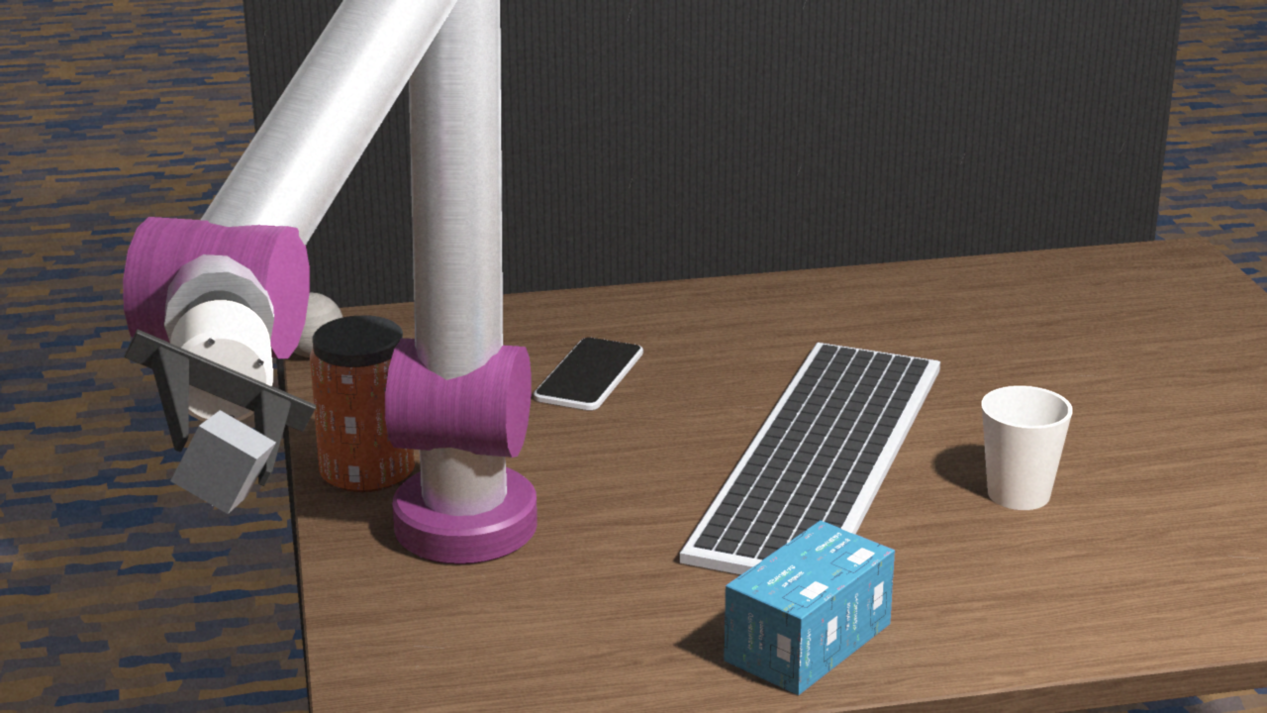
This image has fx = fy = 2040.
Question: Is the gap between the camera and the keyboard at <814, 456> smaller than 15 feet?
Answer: Yes.

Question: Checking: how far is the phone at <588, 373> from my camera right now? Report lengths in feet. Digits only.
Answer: 6.8

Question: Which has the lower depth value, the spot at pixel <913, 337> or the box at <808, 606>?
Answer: box at <808, 606>

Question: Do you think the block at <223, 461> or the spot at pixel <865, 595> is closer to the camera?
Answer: block at <223, 461>

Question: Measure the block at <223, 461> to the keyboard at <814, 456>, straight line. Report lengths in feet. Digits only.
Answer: 2.7

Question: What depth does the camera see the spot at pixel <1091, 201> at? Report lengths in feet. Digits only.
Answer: 8.2

